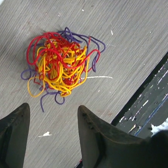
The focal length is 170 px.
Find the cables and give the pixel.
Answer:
[60,64]

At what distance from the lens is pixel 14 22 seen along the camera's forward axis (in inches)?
7.64

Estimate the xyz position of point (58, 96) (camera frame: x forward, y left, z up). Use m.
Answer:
(0.258, 0.040, -0.020)

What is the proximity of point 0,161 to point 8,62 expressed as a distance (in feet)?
0.547

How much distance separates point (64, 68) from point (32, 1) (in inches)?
3.61

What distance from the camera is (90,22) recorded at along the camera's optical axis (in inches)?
9.39

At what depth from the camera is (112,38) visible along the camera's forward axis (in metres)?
0.263

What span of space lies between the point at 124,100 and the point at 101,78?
7.1 centimetres

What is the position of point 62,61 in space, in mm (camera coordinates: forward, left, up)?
(176, 23, 23)

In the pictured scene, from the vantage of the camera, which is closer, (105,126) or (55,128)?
(105,126)

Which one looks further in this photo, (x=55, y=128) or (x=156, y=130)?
(x=156, y=130)

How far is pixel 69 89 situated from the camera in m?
0.206

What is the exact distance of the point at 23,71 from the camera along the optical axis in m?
0.220

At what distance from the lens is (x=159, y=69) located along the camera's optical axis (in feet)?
1.088

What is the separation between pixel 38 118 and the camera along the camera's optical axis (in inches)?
10.03

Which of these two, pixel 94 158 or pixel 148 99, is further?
pixel 148 99

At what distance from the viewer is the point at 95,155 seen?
0.271ft

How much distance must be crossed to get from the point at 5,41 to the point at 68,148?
213 mm
